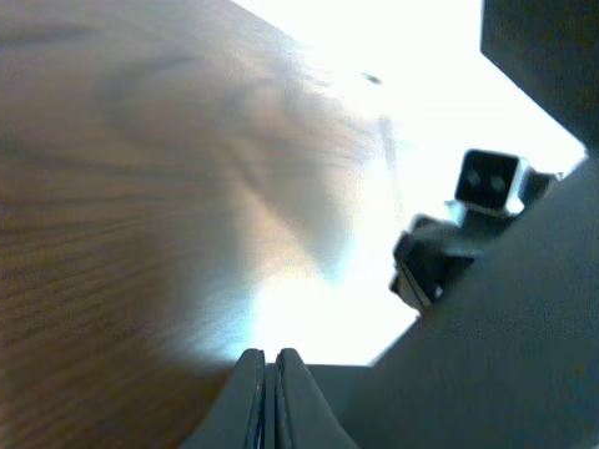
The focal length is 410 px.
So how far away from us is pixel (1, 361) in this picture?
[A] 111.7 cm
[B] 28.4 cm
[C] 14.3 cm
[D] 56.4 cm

[C] 14.3 cm

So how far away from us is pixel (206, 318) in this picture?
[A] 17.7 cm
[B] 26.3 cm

[B] 26.3 cm

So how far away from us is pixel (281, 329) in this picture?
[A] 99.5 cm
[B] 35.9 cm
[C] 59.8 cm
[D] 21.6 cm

[B] 35.9 cm

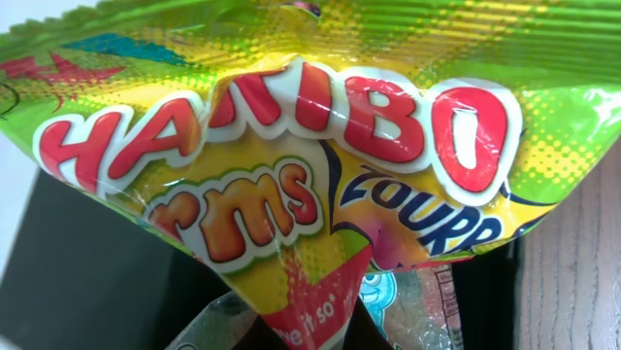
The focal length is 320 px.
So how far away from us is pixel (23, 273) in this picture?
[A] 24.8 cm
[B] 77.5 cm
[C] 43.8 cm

[A] 24.8 cm

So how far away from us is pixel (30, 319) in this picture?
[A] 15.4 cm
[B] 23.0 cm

[B] 23.0 cm

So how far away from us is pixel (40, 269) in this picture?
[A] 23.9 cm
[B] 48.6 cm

[A] 23.9 cm

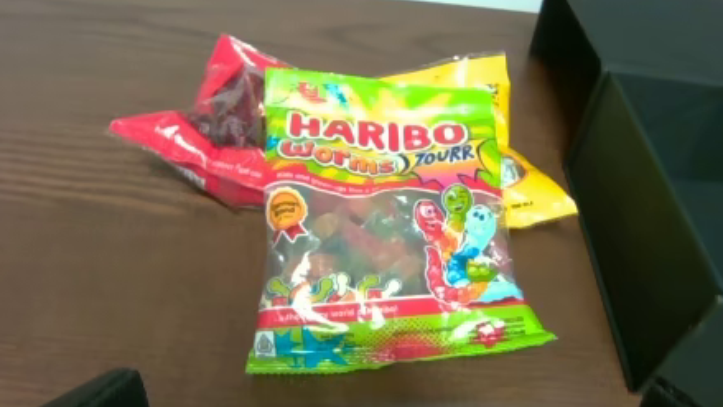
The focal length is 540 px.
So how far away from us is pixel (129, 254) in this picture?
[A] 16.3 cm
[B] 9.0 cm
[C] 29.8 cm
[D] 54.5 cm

[C] 29.8 cm

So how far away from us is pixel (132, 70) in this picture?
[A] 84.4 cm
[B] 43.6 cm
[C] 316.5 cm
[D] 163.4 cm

[B] 43.6 cm

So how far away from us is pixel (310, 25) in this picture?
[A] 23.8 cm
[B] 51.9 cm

[B] 51.9 cm

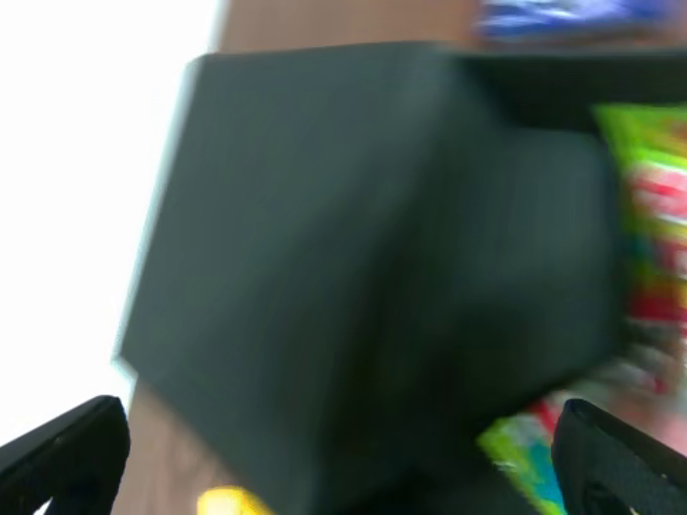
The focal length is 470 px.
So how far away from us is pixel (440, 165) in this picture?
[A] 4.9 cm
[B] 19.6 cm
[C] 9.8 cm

[B] 19.6 cm

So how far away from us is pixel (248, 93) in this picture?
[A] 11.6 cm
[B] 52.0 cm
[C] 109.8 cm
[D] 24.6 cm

[D] 24.6 cm

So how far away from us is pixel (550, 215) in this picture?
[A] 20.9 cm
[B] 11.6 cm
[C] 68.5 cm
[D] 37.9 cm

[A] 20.9 cm

